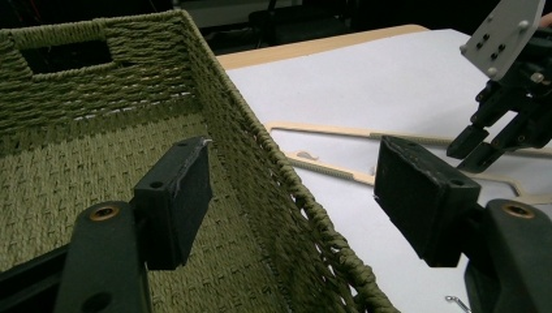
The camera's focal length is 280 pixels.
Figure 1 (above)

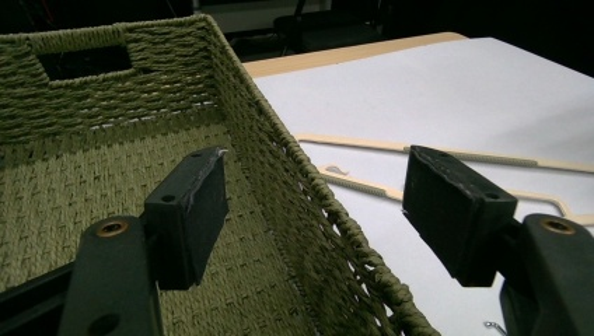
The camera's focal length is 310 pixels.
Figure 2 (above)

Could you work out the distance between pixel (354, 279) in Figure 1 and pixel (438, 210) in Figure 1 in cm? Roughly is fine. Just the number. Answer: 5
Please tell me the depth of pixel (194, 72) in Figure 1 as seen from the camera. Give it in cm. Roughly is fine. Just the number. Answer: 35
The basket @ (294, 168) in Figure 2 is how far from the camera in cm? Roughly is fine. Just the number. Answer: 18
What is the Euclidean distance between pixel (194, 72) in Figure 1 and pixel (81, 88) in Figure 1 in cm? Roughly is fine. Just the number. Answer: 13
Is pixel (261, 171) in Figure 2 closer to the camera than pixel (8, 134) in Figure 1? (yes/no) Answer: Yes
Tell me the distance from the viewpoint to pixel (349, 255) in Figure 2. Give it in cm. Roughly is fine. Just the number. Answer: 14
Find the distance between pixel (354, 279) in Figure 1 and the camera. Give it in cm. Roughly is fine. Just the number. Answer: 11
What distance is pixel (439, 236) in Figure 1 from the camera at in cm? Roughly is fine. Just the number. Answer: 8
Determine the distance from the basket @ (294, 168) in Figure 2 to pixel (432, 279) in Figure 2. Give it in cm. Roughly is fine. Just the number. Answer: 16
